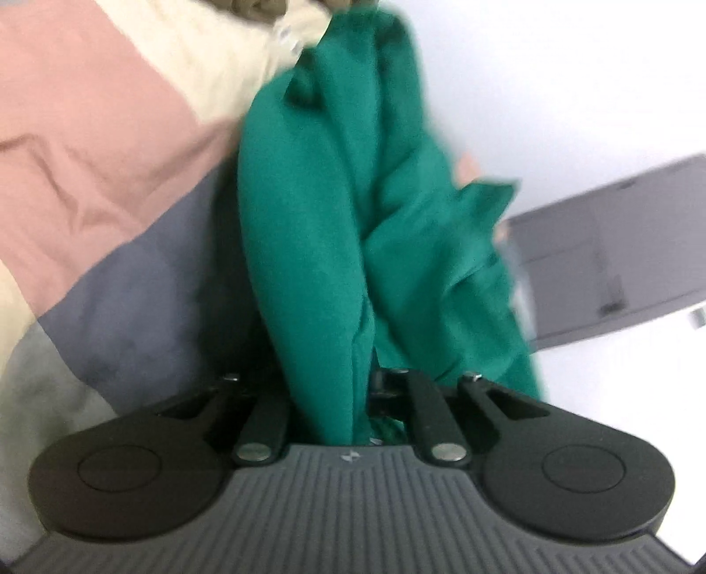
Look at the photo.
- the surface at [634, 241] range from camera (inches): 47.1
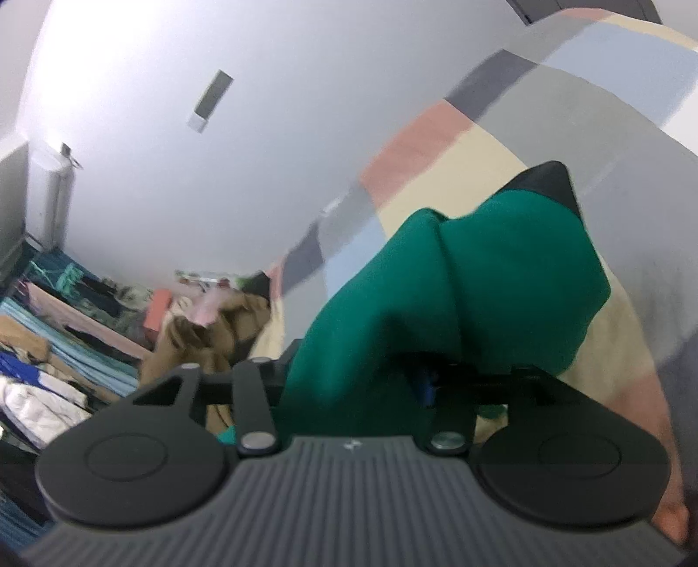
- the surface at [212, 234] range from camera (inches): 73.7
